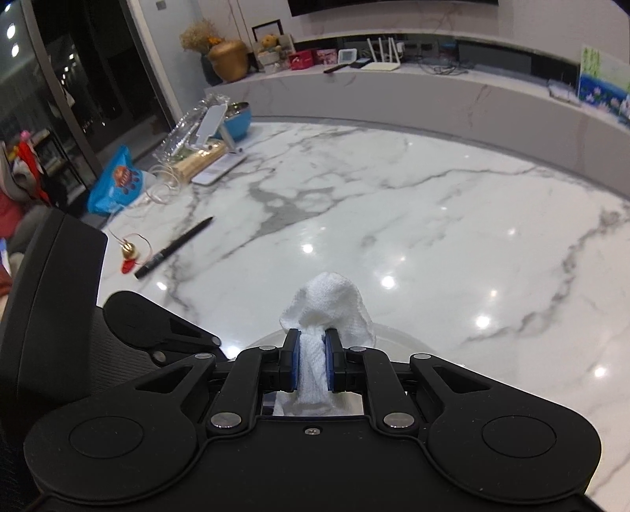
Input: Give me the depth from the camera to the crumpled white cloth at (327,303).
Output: 0.137 m.
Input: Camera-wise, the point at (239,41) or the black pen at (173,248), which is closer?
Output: The black pen at (173,248).
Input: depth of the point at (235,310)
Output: 0.288 m.
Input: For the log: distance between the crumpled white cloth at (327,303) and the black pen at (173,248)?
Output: 0.318 m.
